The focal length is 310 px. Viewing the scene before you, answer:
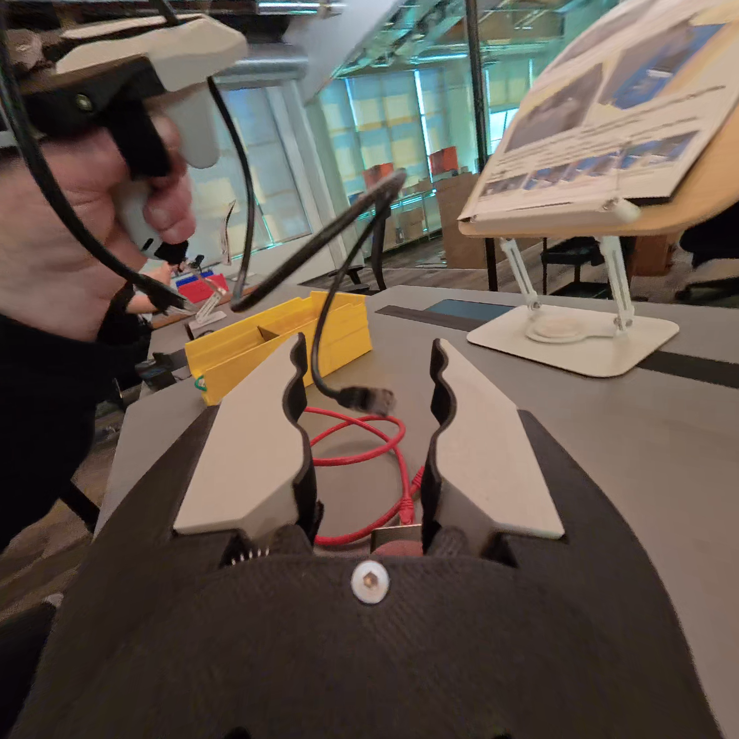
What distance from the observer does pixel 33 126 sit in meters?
0.14

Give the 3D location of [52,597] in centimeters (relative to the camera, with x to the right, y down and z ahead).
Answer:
(-33.1, 23.8, 32.4)

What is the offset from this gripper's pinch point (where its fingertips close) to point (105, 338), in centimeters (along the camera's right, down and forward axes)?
(-22.2, -1.1, 10.7)

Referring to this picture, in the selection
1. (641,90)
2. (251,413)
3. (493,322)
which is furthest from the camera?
(493,322)

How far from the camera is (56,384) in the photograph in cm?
23.0

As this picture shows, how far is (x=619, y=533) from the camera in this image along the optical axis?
0.06 m

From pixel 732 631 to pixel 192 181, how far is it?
5555 mm

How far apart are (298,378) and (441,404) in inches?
1.90

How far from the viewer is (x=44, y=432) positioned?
0.24 metres

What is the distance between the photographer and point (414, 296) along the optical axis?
799mm

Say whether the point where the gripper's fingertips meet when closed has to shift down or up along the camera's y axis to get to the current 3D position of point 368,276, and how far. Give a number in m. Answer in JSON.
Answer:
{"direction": "up", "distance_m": 1.428}

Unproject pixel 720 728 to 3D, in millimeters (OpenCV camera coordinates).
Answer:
(151, 154, 133)

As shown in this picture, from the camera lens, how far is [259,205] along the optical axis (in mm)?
4891

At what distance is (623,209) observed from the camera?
275 millimetres

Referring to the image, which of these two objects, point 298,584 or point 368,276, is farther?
point 368,276

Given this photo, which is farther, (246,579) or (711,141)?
(711,141)

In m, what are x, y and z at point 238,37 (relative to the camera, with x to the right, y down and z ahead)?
(-0.071, -0.180, 0.168)

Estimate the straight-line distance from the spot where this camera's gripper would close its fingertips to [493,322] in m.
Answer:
0.44

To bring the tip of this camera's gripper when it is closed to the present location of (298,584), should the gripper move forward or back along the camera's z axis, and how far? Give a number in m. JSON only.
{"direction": "back", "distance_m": 0.103}

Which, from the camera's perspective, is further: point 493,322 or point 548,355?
point 493,322

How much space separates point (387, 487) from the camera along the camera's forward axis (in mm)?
294

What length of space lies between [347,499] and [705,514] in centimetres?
26.0

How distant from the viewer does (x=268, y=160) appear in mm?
4784

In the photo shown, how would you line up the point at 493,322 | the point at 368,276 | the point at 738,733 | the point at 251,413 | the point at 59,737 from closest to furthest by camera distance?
the point at 59,737
the point at 251,413
the point at 738,733
the point at 493,322
the point at 368,276

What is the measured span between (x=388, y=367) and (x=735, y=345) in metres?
0.40

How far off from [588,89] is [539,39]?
6.28 m

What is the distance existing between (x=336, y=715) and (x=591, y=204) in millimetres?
389
